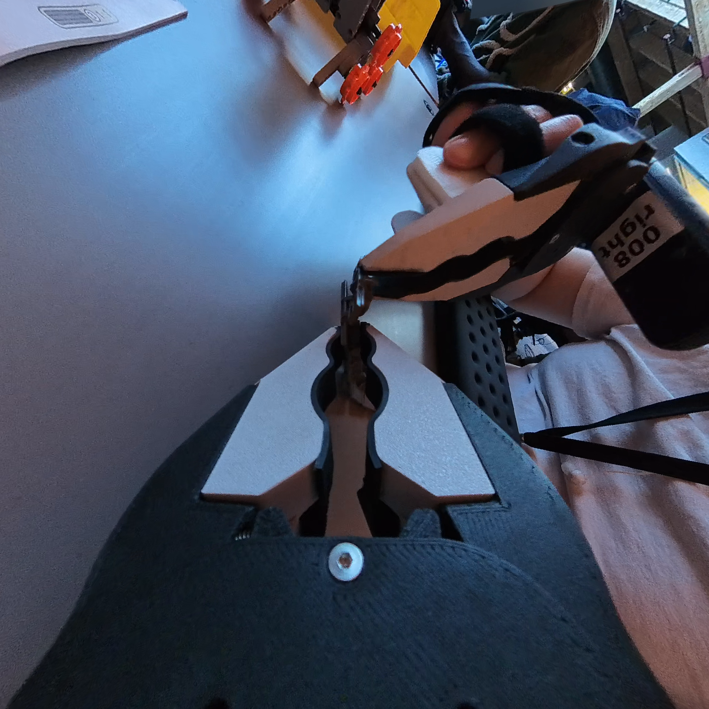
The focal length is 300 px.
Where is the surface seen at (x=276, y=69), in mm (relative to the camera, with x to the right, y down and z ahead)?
(-68, -249, 259)

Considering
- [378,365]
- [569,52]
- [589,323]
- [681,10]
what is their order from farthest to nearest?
[681,10] > [569,52] > [589,323] > [378,365]

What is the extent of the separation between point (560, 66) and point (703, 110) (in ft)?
21.692

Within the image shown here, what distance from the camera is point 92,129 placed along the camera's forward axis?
0.435 feet

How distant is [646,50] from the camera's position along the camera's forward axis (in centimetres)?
453.6

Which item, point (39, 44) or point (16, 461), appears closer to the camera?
point (16, 461)

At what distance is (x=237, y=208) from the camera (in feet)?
0.565

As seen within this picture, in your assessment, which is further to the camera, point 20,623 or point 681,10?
point 681,10

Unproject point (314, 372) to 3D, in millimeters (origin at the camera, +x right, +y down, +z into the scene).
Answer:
(-14, 6, 101)

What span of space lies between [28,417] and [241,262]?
0.346 ft

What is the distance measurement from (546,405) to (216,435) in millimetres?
349

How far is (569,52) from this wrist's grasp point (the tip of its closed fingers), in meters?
1.143

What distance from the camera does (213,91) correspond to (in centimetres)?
19.4

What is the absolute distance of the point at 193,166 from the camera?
0.531ft

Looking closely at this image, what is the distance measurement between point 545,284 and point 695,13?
666.1 centimetres

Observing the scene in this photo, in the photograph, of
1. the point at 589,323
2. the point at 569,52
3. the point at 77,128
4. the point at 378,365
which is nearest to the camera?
the point at 378,365

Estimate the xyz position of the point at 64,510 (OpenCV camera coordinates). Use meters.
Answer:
(-0.084, 0.045, 0.086)

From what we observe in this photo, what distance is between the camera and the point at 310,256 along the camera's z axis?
0.199 m

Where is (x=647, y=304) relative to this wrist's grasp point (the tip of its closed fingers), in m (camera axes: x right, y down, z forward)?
(0.157, -0.012, 0.006)

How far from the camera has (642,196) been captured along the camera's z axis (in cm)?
15.9

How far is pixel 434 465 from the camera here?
0.070m

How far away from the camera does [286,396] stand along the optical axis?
9.1 centimetres

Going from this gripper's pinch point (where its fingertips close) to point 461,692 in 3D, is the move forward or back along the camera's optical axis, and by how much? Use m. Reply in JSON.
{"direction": "back", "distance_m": 0.115}

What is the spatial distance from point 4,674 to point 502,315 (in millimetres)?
2411

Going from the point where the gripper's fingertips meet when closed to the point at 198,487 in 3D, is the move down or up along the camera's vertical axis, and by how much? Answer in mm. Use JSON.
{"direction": "down", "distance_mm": 44}

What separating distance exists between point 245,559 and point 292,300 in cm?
14.2

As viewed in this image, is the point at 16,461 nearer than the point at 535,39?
Yes
